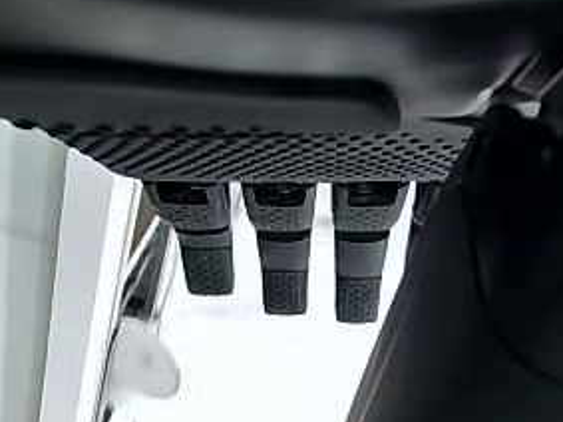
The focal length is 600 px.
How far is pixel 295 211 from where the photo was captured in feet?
0.509

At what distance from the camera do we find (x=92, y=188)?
531mm

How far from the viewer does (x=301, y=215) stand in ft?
0.522

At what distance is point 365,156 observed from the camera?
9.3cm

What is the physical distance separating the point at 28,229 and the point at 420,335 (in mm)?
571

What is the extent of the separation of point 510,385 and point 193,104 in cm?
4.3

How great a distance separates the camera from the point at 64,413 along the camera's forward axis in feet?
2.168

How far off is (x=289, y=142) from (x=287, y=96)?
25 mm

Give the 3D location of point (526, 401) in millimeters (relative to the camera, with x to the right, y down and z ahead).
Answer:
(24, 19, 56)

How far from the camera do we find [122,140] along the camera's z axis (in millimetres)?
85

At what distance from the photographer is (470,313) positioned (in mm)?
59

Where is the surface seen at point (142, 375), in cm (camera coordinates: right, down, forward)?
(-20.9, 24.8, 90.3)

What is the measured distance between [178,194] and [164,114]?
70 mm

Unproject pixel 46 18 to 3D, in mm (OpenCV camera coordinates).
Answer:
(-20, -16, 58)

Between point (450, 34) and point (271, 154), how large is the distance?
4.5 cm

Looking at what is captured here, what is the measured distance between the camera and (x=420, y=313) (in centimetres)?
6.5

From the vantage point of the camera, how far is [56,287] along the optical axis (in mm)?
580

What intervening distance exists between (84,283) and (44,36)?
1.802 feet
